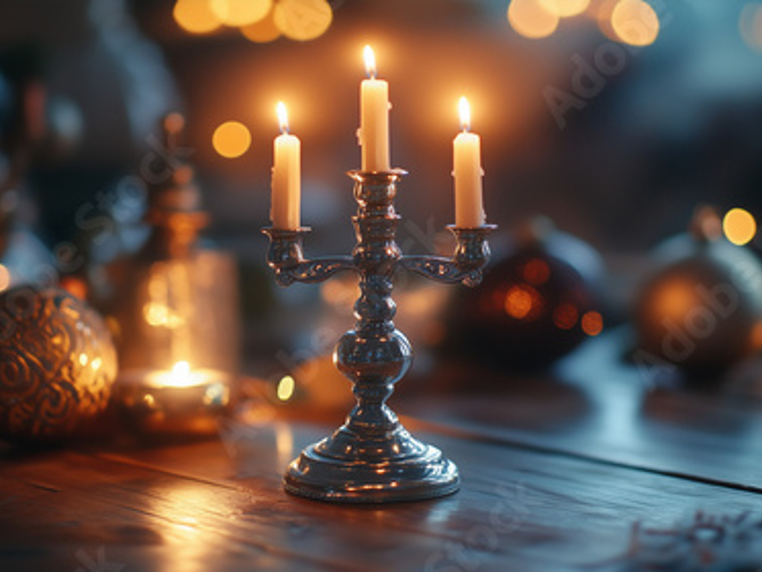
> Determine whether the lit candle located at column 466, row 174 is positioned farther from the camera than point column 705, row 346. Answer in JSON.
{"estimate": false}
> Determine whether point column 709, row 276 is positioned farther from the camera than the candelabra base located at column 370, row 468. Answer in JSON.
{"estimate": true}
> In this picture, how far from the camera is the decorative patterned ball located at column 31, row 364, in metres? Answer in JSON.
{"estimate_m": 1.188}
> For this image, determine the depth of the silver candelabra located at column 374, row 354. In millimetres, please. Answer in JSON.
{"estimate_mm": 1110}
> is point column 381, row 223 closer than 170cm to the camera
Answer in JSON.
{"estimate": true}
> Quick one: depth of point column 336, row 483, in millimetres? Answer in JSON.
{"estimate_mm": 1102}
